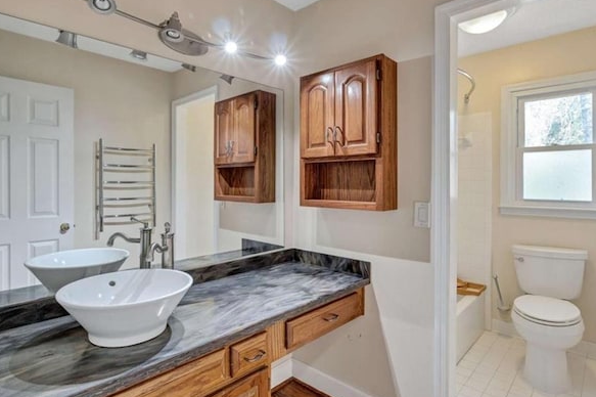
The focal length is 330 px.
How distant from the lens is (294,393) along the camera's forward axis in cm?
210

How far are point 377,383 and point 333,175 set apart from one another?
3.86 feet

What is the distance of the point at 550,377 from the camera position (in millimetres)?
2141

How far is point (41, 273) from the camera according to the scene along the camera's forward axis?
4.17 feet

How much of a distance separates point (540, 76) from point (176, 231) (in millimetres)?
2927

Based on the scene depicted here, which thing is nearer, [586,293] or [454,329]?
[454,329]

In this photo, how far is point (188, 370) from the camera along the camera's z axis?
105 cm

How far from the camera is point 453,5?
5.05 ft

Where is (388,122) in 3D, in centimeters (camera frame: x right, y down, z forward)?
(45, -38, 169)

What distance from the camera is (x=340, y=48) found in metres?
1.98

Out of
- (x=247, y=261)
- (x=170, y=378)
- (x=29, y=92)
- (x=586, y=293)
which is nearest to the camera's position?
(x=170, y=378)

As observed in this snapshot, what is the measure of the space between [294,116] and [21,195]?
1.52m

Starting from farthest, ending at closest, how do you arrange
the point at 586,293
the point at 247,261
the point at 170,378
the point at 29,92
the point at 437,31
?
1. the point at 586,293
2. the point at 247,261
3. the point at 437,31
4. the point at 29,92
5. the point at 170,378

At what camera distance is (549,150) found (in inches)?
107

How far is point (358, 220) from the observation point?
1.93 meters

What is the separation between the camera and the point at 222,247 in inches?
75.5

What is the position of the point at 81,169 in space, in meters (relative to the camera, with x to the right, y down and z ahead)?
(-0.92, -0.12, 1.38)

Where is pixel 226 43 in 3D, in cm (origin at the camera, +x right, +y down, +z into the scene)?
(-40, -87, 185)

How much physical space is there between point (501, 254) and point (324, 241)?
1.75 metres

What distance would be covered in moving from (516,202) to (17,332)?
10.7 feet

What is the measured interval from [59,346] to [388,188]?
1.46 metres

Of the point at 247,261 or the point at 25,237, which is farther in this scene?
the point at 247,261
